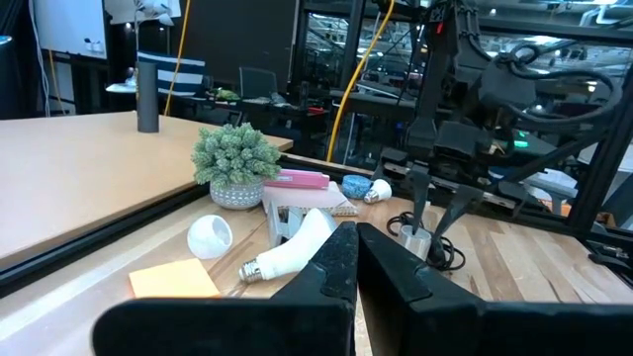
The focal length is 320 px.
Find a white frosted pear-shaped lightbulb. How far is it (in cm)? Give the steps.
Pixel: (284, 260)
Edges: (254, 281), (333, 217)
Size in the image = √((333 − 254)² + (281 − 217)²) = 102 px
Actual size ≈ 12.8 cm
Depth = focal length × actual size / size in the image = 320 × 12.8 / 102 = 40.2 cm
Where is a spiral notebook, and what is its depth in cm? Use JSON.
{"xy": [326, 199], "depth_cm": 64.2}
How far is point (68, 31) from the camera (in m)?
3.424
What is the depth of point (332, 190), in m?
0.697
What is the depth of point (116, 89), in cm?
237.9
